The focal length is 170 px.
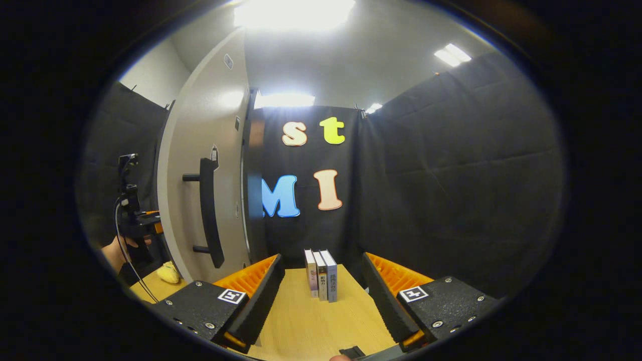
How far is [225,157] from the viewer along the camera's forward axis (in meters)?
0.291

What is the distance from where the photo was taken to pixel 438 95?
1.743ft

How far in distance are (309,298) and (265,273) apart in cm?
67.2

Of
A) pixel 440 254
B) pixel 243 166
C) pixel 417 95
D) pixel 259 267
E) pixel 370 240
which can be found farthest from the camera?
pixel 370 240

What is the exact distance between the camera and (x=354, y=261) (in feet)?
3.243

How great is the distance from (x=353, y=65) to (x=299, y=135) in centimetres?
156.1

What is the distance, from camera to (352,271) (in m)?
0.983

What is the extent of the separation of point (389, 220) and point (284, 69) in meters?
2.300

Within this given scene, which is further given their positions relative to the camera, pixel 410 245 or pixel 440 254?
pixel 410 245

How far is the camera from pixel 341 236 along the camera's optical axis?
3.254 feet

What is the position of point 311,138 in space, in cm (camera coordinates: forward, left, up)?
(108.0, 7.9, 36.1)

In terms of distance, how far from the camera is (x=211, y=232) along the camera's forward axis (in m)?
0.134

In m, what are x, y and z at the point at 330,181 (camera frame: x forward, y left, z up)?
(1.041, -0.050, 0.022)

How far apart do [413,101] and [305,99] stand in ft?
6.655

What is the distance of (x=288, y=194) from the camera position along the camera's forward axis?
0.978m

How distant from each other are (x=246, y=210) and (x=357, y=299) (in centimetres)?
61.1

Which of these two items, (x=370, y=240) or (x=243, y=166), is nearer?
(x=243, y=166)

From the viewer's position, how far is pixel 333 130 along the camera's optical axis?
112.5 cm

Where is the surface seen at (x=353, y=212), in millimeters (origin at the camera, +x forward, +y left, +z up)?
(1033, -207, -215)

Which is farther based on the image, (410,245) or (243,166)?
(410,245)

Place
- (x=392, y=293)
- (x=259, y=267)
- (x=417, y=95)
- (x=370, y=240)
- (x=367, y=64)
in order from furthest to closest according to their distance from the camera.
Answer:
1. (x=367, y=64)
2. (x=370, y=240)
3. (x=417, y=95)
4. (x=259, y=267)
5. (x=392, y=293)

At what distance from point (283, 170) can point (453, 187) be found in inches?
37.19

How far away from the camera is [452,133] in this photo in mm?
504
